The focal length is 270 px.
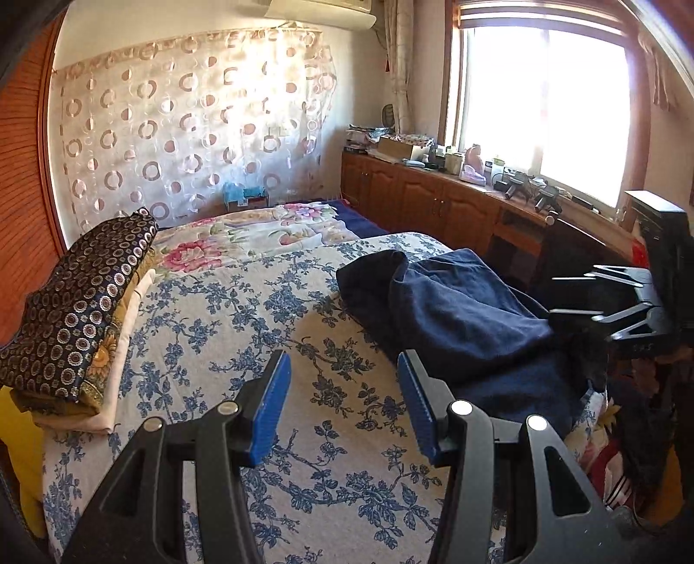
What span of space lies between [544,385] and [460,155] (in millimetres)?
1675

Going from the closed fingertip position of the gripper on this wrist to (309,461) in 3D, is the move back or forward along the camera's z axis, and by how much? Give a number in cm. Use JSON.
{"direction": "forward", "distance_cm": 4.3}

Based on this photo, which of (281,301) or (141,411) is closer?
(141,411)

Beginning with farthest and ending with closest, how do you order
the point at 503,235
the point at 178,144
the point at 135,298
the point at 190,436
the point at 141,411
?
the point at 178,144 > the point at 503,235 > the point at 135,298 > the point at 141,411 > the point at 190,436

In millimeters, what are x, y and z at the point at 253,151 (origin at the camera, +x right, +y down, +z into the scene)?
(-684, -1022, 1723)

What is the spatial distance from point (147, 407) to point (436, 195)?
1.60 metres

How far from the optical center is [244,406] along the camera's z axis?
7.6 centimetres

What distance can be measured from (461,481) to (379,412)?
7.11 inches

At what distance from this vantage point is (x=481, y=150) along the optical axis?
1.34 meters

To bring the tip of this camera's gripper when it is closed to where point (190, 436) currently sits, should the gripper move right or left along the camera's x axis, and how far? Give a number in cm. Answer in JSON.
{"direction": "left", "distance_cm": 4.7}

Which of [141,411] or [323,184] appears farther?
[323,184]

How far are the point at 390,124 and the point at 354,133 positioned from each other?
352 mm

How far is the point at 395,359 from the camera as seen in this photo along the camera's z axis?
25.9 centimetres

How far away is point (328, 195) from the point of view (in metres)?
2.25

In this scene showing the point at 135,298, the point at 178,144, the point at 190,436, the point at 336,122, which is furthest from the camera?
the point at 336,122

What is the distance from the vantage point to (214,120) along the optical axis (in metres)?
1.44

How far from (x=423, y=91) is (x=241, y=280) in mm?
2099

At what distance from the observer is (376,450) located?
18.4cm

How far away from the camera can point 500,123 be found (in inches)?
51.28

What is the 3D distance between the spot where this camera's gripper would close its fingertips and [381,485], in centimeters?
12.0

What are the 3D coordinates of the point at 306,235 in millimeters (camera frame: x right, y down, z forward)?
(-163, -225, 1127)

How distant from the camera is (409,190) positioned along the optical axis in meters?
1.61

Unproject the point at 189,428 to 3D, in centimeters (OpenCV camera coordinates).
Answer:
(-4.9, 4.5, 6.6)

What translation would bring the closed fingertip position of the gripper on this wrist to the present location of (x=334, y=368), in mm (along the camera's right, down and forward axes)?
(-10, 43, 122)

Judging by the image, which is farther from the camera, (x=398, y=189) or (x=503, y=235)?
(x=398, y=189)

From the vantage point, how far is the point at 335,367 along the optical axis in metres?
0.25

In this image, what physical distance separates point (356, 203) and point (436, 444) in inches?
88.33
